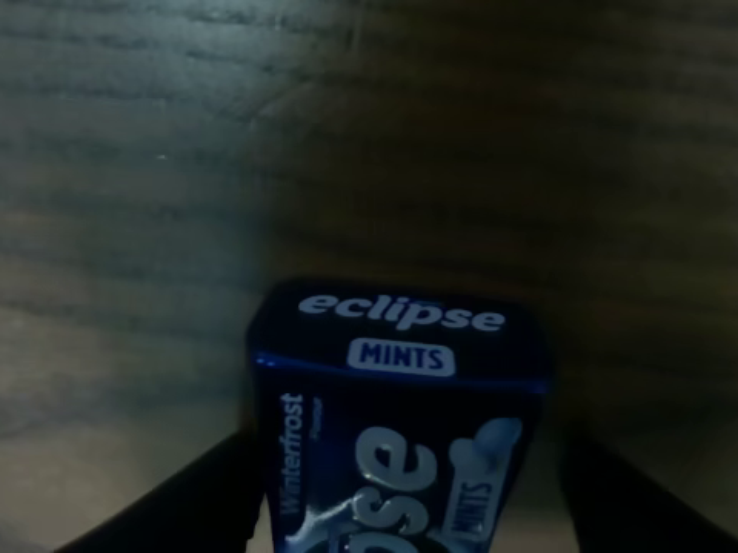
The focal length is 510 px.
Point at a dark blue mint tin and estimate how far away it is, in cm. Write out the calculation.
Location: (403, 374)
Endpoints: (259, 416), (540, 416)
Apparent size = 540 - 259 = 281 px
True size ≈ 3.7 cm
Depth = focal length * true size / apparent size = 510 * 3.7 / 281 = 6.7 cm
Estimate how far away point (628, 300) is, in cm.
7.9
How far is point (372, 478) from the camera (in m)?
0.069
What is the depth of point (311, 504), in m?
0.071
